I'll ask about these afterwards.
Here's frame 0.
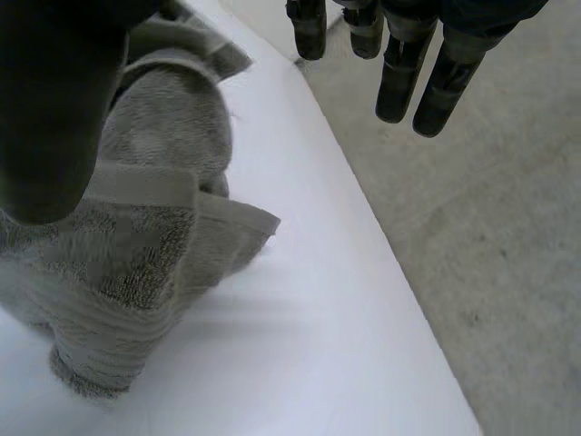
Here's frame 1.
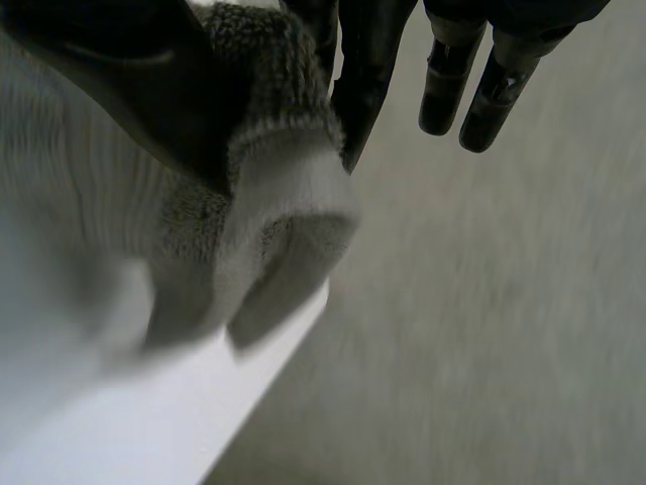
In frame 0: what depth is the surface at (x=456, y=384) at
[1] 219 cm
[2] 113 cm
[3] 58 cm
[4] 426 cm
3
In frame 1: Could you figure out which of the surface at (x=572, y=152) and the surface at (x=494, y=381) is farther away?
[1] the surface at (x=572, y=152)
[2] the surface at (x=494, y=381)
2
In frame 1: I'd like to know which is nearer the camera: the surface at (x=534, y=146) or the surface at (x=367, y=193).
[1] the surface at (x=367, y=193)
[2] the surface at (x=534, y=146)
2
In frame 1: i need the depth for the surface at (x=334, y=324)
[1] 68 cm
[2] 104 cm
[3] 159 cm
1
